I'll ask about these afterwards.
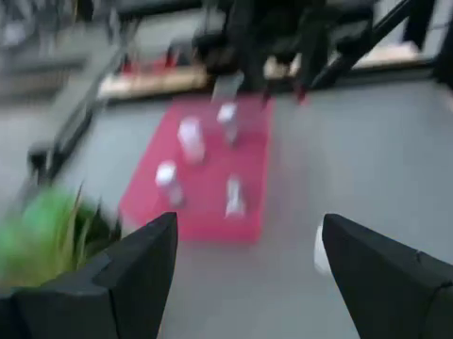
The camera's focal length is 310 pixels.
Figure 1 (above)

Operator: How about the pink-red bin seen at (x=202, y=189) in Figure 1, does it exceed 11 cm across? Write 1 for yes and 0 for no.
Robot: 1
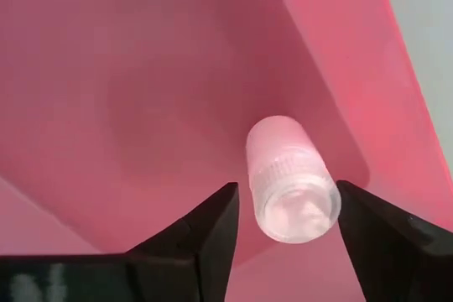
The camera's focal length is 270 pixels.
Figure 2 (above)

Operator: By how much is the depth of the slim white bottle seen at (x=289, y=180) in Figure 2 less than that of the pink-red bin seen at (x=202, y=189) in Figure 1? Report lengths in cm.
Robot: 37 cm
